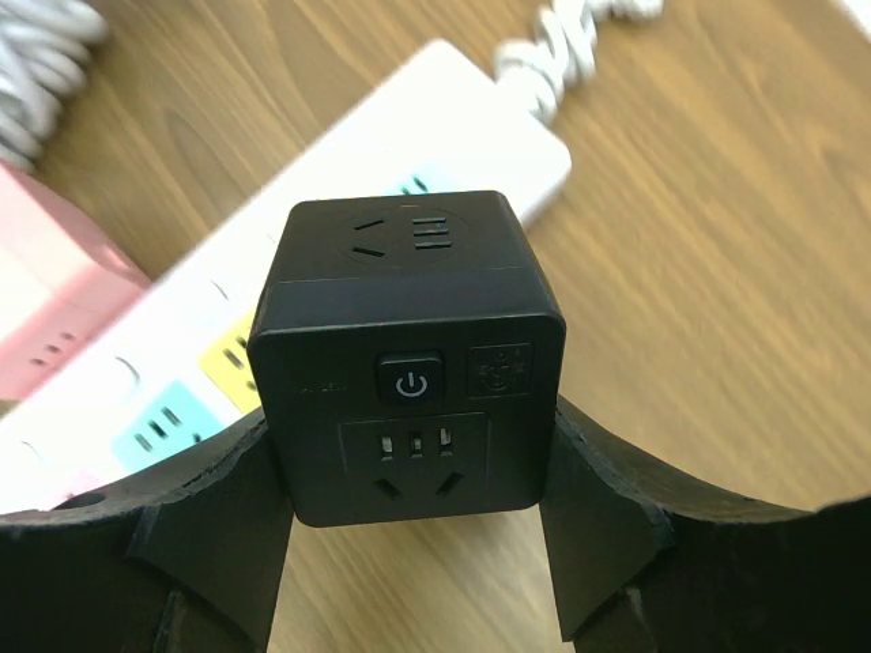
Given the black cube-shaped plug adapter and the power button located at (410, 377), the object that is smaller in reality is the power button.
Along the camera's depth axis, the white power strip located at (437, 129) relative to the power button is farther.
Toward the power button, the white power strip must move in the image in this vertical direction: down.
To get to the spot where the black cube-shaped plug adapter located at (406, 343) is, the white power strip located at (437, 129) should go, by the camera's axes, 6 millimeters left, 83 millimeters down and 116 millimeters back.
